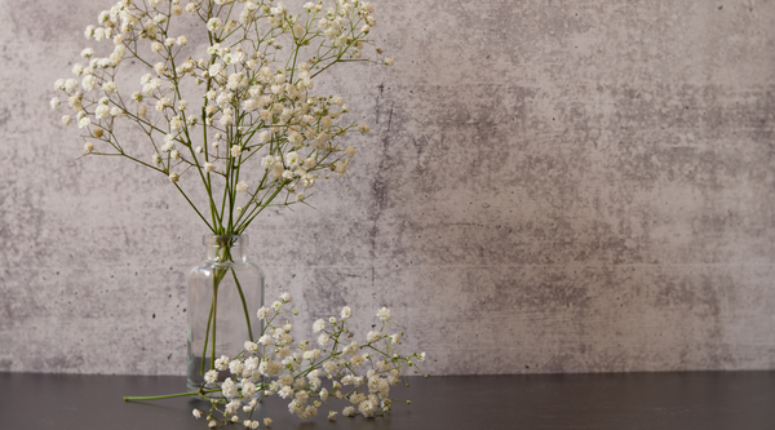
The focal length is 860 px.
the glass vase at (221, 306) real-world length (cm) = 14.0
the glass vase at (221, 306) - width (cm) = 6.7
